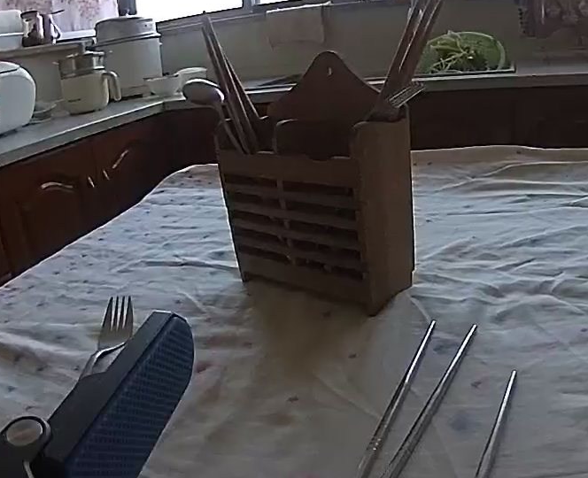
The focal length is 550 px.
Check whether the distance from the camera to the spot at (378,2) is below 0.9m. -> No.
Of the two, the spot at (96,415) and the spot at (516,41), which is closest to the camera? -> The spot at (96,415).
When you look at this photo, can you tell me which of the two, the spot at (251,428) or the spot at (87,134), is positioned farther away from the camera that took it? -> The spot at (87,134).
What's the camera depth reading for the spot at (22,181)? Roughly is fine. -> 1.2m.
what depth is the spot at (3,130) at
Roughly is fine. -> 1.4m.
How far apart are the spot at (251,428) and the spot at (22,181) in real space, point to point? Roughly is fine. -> 1.1m.
